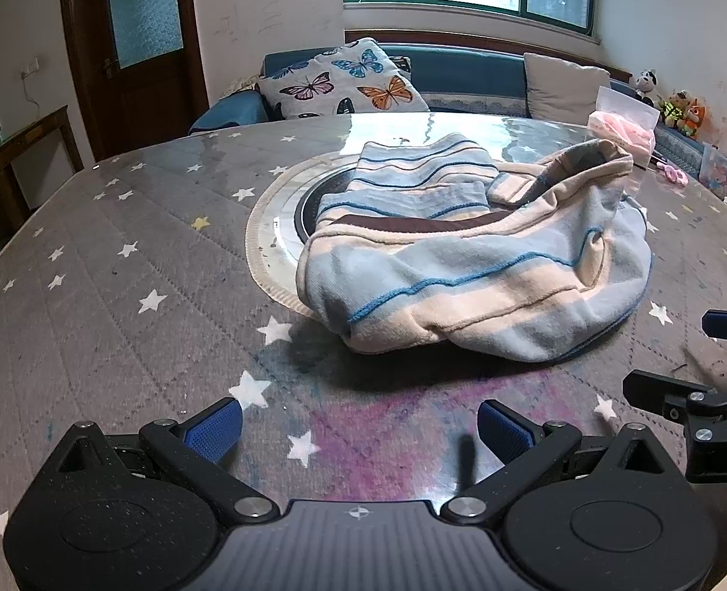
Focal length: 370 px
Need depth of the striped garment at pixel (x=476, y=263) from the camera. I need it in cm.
~18.9 cm.

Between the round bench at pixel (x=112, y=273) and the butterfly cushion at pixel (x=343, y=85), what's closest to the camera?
The round bench.

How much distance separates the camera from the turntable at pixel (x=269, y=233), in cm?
~29.5 cm.

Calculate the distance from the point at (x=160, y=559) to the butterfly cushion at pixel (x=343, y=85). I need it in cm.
~162.0 cm.

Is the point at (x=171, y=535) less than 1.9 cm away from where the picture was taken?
No.

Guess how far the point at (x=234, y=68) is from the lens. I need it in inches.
~63.6 in.

